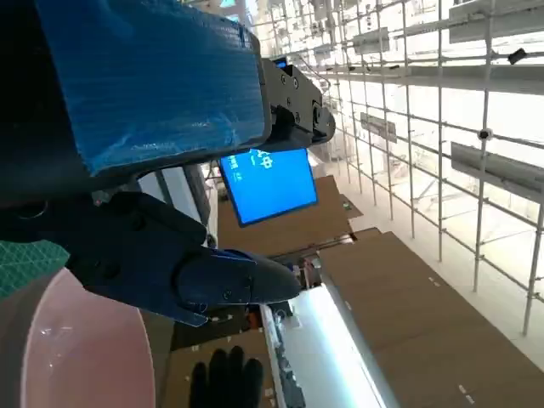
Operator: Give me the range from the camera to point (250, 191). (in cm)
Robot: 131.9cm or so.
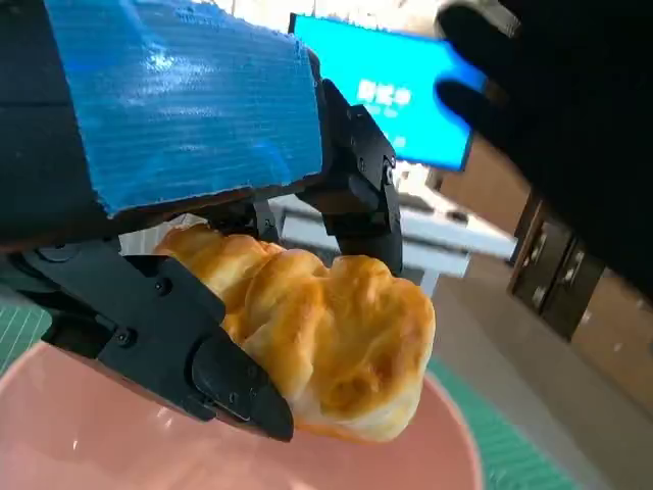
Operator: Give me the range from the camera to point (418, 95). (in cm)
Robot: 113.6cm or so.
